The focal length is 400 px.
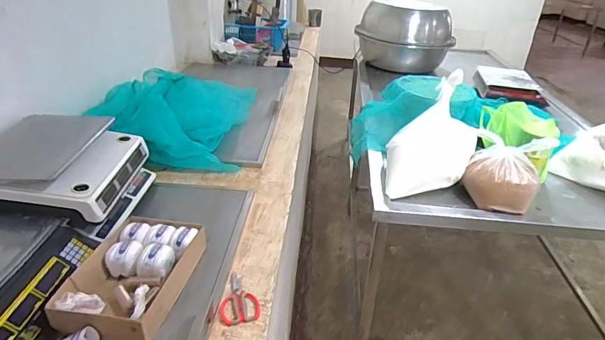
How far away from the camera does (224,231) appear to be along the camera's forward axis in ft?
3.51

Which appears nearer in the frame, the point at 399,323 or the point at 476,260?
the point at 399,323

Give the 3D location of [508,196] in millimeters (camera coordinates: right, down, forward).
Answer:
(579, 76, 1095)

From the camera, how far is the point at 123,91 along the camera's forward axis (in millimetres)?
1413

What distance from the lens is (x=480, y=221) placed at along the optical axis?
3.699ft

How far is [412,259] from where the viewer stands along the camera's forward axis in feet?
6.96

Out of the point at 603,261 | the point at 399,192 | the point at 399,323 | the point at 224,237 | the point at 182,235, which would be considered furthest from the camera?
the point at 603,261

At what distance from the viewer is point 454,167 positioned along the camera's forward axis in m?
1.18

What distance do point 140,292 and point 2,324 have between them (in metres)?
0.21

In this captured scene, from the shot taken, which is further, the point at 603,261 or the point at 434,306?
the point at 603,261

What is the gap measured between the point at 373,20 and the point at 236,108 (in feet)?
3.66

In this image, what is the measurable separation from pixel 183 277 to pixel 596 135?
1284 mm

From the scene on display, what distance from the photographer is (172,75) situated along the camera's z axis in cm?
155.8

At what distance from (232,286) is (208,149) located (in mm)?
627

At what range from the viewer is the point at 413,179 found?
1.17 m

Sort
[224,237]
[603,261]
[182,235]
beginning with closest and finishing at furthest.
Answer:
[182,235] < [224,237] < [603,261]

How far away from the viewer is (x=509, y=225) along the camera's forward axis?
1115mm

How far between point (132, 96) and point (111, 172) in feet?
1.57

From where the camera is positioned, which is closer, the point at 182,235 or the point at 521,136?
the point at 182,235

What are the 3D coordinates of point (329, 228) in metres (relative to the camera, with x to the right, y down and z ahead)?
(0.158, 0.330, 2.280)

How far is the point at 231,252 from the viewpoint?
1.01 m

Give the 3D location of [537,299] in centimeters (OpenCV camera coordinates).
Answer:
(114.4, 63.0, 188.6)

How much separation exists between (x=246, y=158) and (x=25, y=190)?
66.9cm
